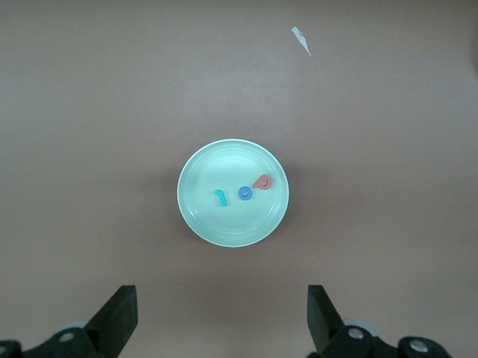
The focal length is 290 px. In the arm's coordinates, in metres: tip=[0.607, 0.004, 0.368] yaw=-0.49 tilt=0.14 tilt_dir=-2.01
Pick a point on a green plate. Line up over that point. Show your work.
Green plate: pixel (195, 224)
Spot straight below the gripper: (234, 170)
Offset right in the image ≈ -0.072 m
Offset up in the image ≈ -0.096 m
Image right, in the arm's axes = (cos(yaw), sin(yaw)) = (cos(-0.49), sin(-0.49)) = (0.882, -0.471)
Image up, in the arm's axes = (-sin(yaw), cos(yaw)) = (0.471, 0.882)
Move = offset right · image right + offset up · image up = -0.072 · (0.882, -0.471) + (-0.096) · (0.471, 0.882) = (-0.109, -0.051) m
Goal = tip + move = (0.607, 0.004) + (-0.109, -0.051) = (0.498, -0.047) m
Distance to move = √((-0.109)² + (-0.051)²) = 0.120 m
Already lined up (within 0.02 m)? 0.120 ≥ 0.02, so no
